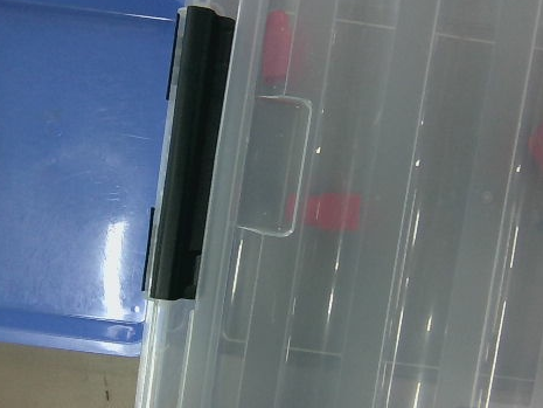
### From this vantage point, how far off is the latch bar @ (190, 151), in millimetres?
About 327 millimetres

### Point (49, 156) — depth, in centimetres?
About 49.6 centimetres

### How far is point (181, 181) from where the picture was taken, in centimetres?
About 32.7 centimetres

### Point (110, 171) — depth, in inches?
About 19.6 inches

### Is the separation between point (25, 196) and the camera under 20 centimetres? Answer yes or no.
No

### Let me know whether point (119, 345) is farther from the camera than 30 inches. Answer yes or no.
No

